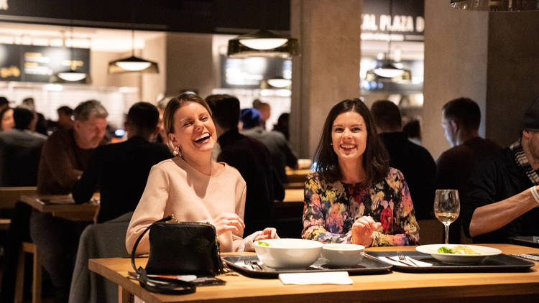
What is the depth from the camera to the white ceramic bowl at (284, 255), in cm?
234.6
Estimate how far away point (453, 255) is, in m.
2.562
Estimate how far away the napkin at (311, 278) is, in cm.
224.8
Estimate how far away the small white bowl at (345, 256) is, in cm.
243.9
